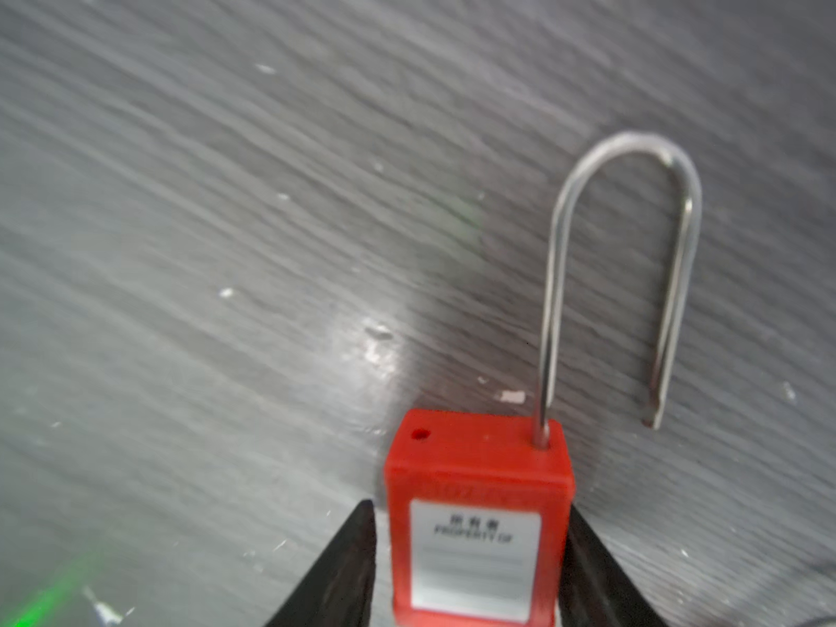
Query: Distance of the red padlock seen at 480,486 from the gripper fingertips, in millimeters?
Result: Distance from the fingertips to the red padlock seen at 480,486: 31 millimetres.
